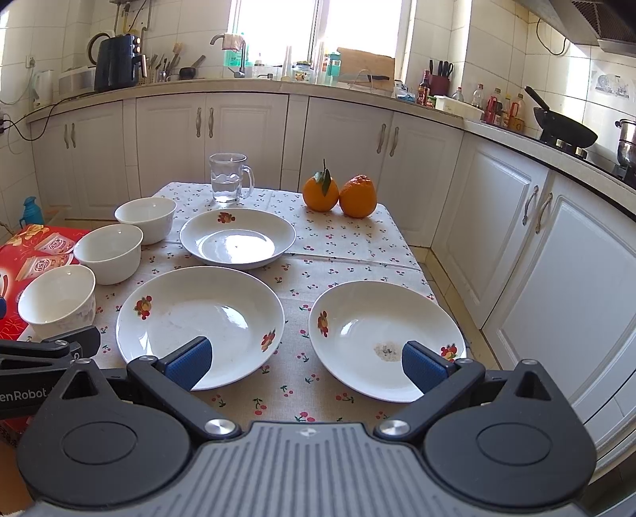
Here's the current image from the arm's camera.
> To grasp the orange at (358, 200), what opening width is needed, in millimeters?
Maybe 79 mm.
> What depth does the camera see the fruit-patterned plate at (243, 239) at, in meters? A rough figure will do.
Close to 0.48 m.
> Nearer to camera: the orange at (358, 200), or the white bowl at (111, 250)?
The white bowl.
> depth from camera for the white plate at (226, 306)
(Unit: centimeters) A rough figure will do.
Depth: 34 cm.
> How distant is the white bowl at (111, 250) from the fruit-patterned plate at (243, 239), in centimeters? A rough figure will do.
approx 22 cm
